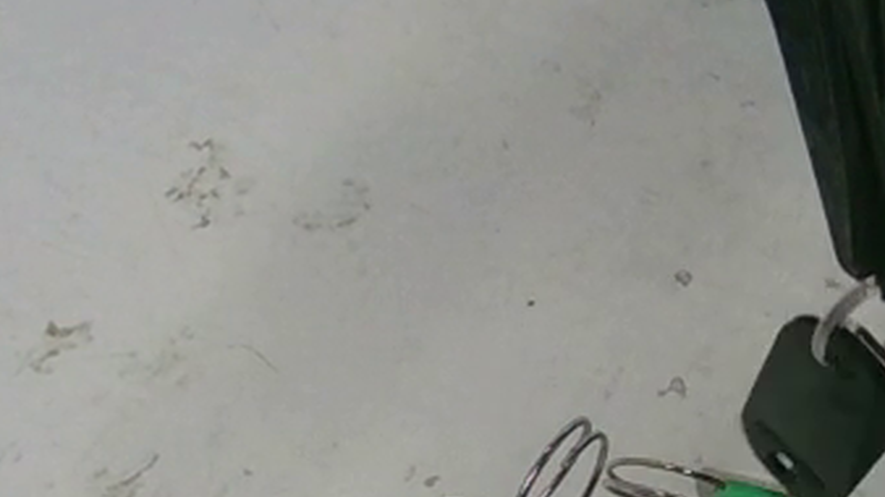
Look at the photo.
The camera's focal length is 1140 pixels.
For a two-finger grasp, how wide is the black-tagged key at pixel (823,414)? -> 0.021 m
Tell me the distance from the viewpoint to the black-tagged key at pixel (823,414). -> 0.158 m
